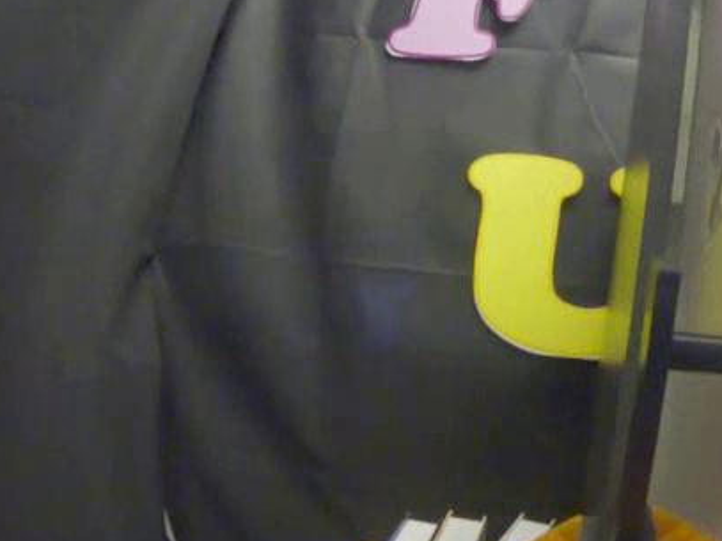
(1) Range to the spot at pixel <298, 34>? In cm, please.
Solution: 38 cm
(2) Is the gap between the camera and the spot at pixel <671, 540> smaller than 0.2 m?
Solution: Yes
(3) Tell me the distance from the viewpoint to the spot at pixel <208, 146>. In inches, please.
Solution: 16 in
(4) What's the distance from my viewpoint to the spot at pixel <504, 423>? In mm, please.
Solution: 347 mm
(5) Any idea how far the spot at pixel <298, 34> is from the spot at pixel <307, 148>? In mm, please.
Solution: 96 mm
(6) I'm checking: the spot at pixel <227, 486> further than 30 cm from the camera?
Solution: Yes
